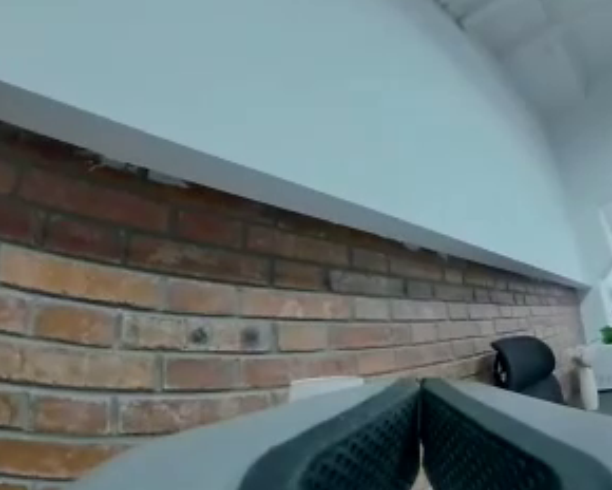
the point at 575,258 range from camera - 1.62 m
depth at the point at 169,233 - 0.53 m
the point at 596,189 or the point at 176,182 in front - the point at 176,182
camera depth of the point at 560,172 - 2.13 m
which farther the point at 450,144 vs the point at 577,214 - the point at 577,214
